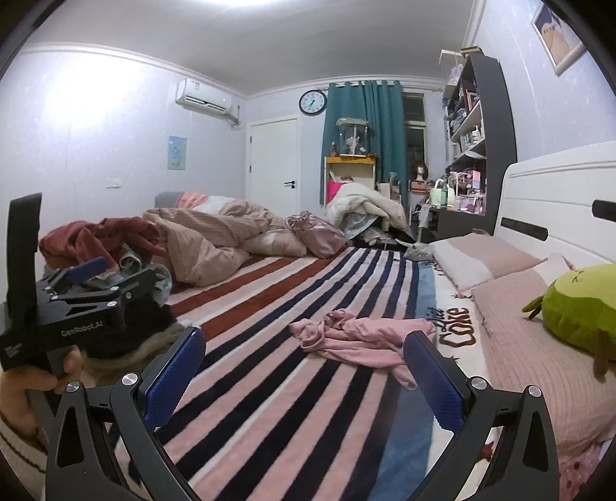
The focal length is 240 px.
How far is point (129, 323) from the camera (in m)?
0.314
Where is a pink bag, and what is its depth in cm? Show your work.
Position in the image: (320, 231)
Edges: (299, 214), (337, 252)
Span in pixels = √((337 - 299)² + (252 - 214)²) = 54 px
Actual span ≈ 27.2 cm
Distance from the camera = focal length · actual span / span in pixels = 240 · 27.2 / 54 = 120.9 cm
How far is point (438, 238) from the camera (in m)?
1.333
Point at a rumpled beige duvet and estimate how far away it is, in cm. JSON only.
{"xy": [209, 239], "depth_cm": 83.8}
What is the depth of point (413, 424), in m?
0.267
